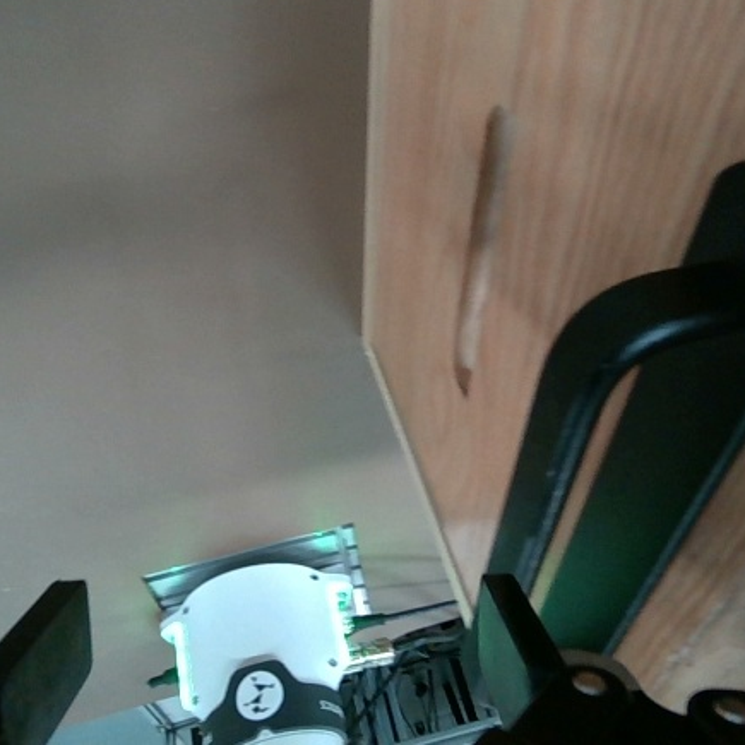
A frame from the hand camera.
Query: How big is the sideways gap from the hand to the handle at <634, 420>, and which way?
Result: 83 mm right or so.
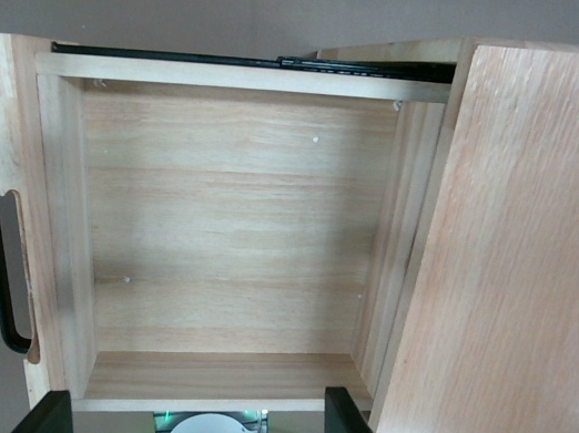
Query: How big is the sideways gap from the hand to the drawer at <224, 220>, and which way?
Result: 11 mm right or so.
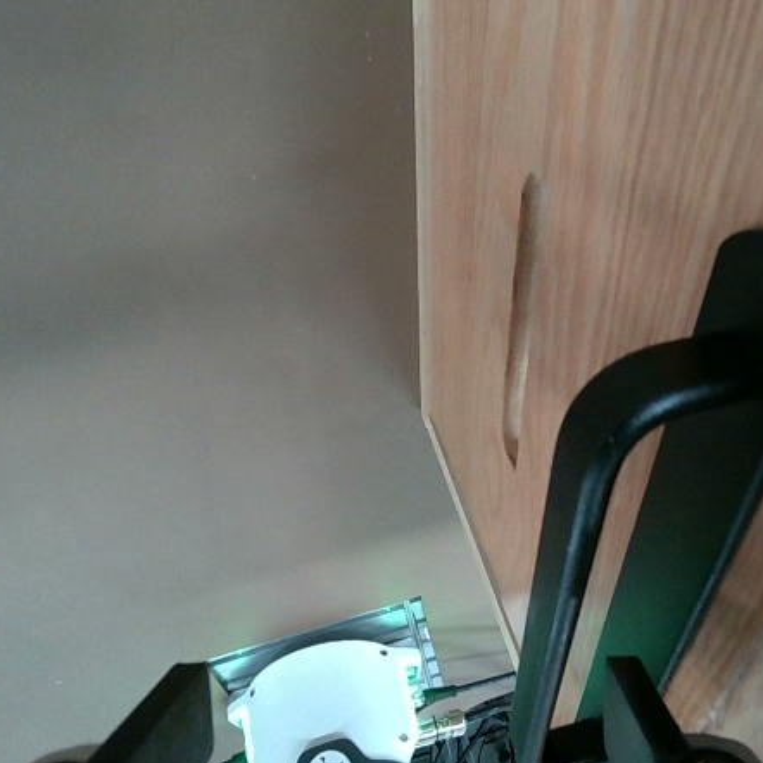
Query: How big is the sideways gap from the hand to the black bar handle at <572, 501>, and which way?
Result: 34 mm right or so.
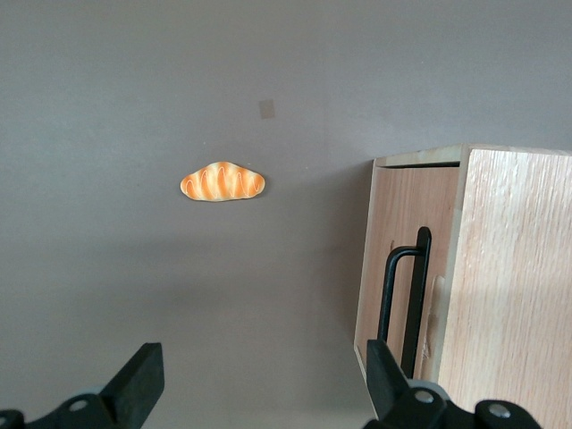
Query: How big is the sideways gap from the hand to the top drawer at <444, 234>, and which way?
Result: 145 mm right or so.
